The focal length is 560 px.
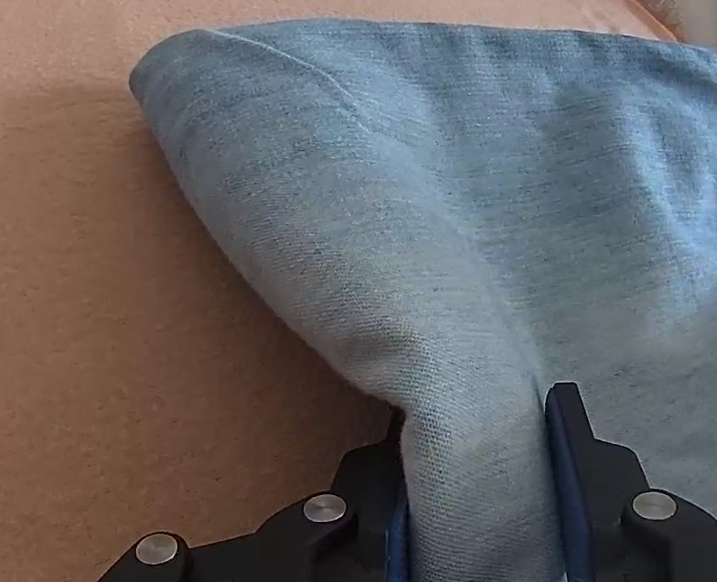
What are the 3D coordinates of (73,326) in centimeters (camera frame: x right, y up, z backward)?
(-7.2, -1.0, -12.7)

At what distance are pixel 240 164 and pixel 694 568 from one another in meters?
0.116

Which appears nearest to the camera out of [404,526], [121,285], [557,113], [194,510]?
[404,526]

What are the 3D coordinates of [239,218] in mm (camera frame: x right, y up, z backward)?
(-27, 15, -121)

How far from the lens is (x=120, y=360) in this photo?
127 mm

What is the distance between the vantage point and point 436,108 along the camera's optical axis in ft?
0.503

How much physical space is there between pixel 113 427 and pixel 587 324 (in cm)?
12.4

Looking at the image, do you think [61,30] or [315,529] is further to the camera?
[61,30]

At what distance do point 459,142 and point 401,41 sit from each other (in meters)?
0.036

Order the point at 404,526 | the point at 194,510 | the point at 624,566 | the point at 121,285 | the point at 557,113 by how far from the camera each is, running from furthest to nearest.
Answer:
1. the point at 557,113
2. the point at 121,285
3. the point at 194,510
4. the point at 404,526
5. the point at 624,566

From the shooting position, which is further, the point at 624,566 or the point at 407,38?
the point at 407,38

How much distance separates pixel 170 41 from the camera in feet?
0.479

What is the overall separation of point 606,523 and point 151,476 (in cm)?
9.3

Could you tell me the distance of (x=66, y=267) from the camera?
0.134m

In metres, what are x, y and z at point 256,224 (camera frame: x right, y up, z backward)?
(-0.022, 0.014, -0.118)

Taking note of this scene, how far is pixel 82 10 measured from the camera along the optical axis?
0.188 metres

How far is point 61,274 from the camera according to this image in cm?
13.3

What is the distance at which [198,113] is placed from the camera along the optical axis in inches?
5.20

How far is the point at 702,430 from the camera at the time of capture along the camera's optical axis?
13.7 centimetres

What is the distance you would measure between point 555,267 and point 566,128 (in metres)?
0.050

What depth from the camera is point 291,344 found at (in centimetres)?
14.2

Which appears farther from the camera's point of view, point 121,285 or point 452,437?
point 121,285
